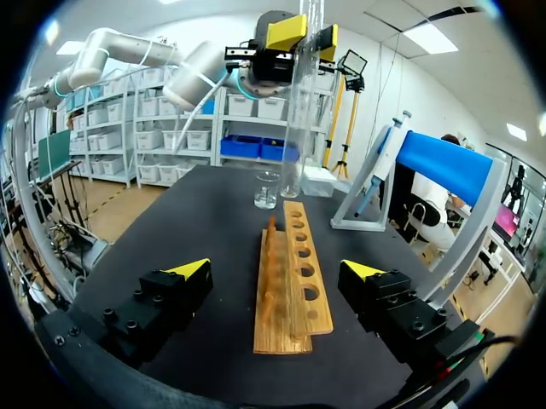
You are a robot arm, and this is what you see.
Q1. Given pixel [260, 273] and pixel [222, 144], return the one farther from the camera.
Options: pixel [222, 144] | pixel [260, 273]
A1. pixel [222, 144]

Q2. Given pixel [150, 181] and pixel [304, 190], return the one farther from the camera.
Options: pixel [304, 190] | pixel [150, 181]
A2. pixel [150, 181]

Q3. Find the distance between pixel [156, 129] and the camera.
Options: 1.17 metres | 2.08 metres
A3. 2.08 metres

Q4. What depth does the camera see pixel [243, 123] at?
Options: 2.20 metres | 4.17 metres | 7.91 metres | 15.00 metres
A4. 2.20 metres

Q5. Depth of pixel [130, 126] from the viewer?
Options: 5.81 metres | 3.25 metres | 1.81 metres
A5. 1.81 metres

